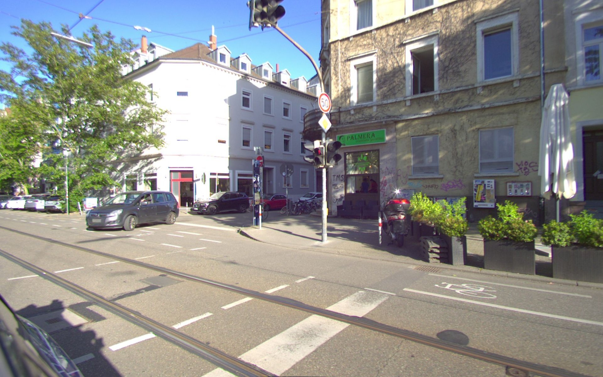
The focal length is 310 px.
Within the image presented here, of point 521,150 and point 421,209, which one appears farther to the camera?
point 521,150

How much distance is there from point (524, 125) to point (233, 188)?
2209 centimetres

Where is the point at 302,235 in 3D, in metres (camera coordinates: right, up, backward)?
(0.20, -1.60, -10.65)

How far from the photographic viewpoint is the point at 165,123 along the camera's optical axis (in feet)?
84.4

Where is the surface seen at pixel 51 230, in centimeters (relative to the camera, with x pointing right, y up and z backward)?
(-1050, -177, -1342)

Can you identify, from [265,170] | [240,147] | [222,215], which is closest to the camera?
[222,215]

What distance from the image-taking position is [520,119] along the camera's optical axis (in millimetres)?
11226

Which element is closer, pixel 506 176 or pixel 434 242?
pixel 434 242

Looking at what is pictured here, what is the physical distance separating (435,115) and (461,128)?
114 cm

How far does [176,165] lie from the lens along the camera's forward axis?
25.6 meters

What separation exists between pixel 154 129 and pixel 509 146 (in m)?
25.2

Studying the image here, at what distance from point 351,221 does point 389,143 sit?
3.85 m

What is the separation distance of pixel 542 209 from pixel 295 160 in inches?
992

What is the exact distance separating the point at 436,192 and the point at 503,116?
3.59 m

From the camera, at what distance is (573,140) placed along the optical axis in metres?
7.04

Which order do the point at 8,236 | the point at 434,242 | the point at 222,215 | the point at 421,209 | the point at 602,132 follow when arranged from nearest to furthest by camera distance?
the point at 434,242 < the point at 421,209 < the point at 602,132 < the point at 8,236 < the point at 222,215

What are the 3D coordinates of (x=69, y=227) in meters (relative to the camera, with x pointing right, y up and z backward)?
(-10.43, -1.78, -14.41)

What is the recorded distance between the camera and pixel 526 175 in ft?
36.6

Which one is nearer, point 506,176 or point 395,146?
point 506,176

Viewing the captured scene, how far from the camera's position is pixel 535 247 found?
18.7 ft

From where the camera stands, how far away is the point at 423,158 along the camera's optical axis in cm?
1337

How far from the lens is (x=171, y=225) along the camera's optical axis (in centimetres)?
1505

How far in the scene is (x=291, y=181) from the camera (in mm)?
33710
